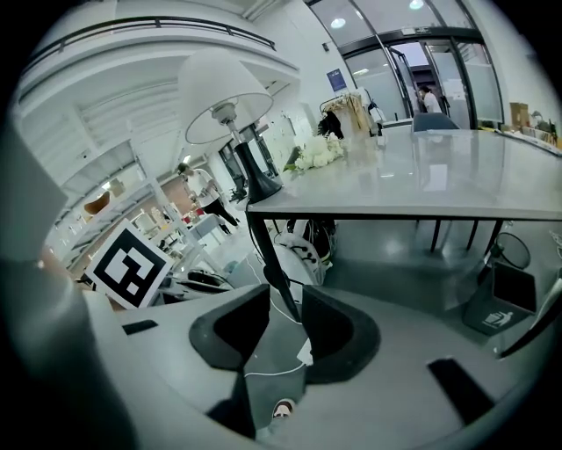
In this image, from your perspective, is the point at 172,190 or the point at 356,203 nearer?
the point at 356,203

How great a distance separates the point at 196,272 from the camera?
917mm

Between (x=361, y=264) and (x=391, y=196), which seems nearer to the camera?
(x=391, y=196)

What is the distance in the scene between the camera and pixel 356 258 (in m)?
0.858

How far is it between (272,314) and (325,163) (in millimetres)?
918

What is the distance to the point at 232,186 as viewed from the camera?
199.39 inches

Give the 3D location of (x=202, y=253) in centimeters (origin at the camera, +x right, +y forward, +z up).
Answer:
(-78.3, 113.7, -30.9)

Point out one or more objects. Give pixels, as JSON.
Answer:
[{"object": "lamp", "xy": [224, 96]}]

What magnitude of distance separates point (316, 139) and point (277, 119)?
11.723ft

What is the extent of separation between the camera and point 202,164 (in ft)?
14.036

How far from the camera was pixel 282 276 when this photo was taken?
488 millimetres

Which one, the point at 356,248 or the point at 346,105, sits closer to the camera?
the point at 356,248

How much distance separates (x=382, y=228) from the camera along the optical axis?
968mm

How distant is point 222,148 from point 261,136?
5.611ft

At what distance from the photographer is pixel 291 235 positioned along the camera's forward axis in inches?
29.36

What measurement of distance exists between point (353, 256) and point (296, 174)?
79.1 centimetres

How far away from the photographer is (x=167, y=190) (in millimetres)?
3888

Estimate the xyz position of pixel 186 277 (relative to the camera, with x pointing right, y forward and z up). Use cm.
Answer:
(-77.1, 86.6, -44.3)
